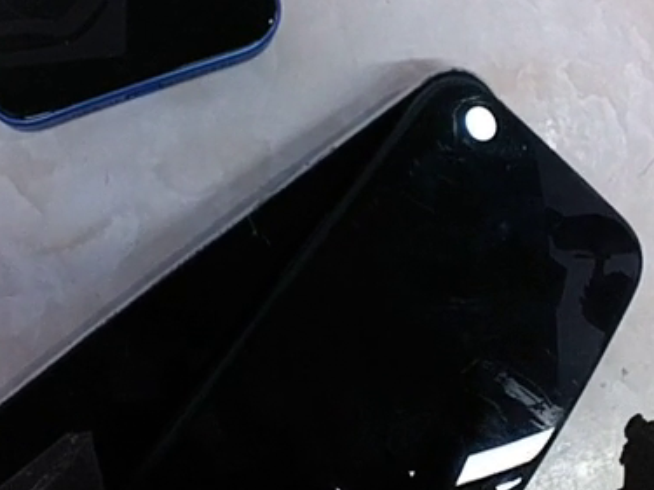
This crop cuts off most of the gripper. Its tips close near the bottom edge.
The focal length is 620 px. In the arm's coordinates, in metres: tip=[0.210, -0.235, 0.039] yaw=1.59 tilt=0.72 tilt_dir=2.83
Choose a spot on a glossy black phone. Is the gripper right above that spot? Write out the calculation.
Glossy black phone: at (372, 321)
Where the gripper would land: (332, 441)
Offset right in the image: about 0.008 m
Offset up in the image: about 0.024 m
Image right, in the arm's axes = (cos(yaw), sin(yaw)) = (cos(1.59), sin(1.59)) = (-0.019, 1.000)
Image up, in the arm's axes = (-sin(yaw), cos(yaw)) = (-1.000, -0.019)
Move = offset right * image right + offset up * image up = 0.008 * (-0.019, 1.000) + 0.024 * (-1.000, -0.019) = (-0.024, 0.008) m
New position = tip + move = (0.210, -0.235) + (-0.024, 0.008) = (0.186, -0.227) m
Distance to move = sqrt((-0.024)^2 + 0.008^2) = 0.025 m
Lined up (within 0.02 m)? 0.025 >= 0.02, so no
